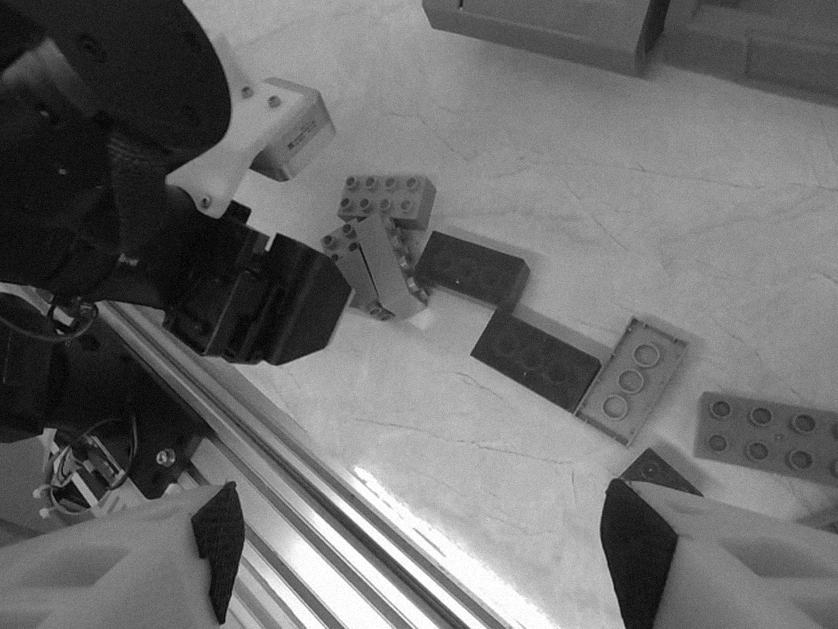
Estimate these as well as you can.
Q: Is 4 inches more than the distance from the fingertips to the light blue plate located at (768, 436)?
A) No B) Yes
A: A) No
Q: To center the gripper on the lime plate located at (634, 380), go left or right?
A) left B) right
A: B) right
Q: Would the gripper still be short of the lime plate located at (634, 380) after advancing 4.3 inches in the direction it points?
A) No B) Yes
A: B) Yes
